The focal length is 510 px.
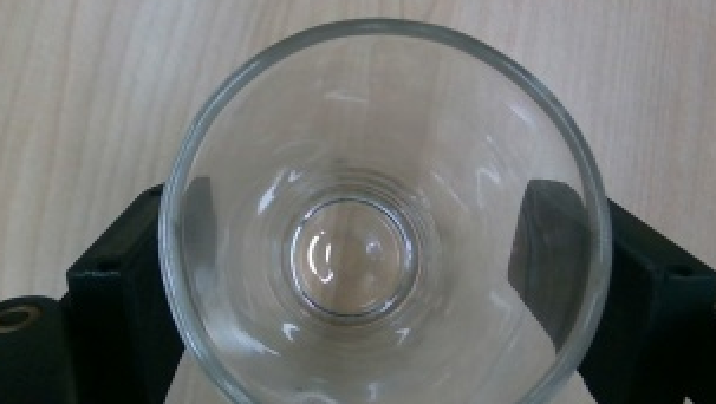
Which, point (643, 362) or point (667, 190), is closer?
point (643, 362)

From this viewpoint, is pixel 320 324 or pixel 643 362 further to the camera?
pixel 320 324

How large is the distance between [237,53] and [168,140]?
4.1 cm

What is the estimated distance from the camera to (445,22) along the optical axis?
194 mm

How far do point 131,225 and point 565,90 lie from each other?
166 millimetres

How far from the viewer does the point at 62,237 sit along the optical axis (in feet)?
0.57

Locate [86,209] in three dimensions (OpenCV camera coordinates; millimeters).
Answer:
(-97, 3, 176)

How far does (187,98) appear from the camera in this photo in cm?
18.3

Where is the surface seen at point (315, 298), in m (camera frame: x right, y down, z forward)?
(-0.015, 0.034, 0.178)

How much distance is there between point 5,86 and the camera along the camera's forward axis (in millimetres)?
179

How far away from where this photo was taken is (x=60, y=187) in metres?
0.18

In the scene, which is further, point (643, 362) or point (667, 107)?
point (667, 107)

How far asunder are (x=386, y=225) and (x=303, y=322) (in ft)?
0.14

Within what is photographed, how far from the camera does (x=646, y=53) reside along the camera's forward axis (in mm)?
198

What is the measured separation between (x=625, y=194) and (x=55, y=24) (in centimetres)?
21.9

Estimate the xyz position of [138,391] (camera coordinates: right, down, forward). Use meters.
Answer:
(-0.033, 0.028, 0.075)

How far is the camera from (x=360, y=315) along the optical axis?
0.18 metres

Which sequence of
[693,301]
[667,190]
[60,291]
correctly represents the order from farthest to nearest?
[667,190] → [60,291] → [693,301]

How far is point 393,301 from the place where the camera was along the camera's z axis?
0.582 ft

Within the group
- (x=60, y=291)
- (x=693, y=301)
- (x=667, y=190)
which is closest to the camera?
(x=693, y=301)

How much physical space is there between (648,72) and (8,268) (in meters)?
0.24

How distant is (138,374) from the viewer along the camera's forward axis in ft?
0.24

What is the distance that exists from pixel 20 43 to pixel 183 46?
0.06 meters
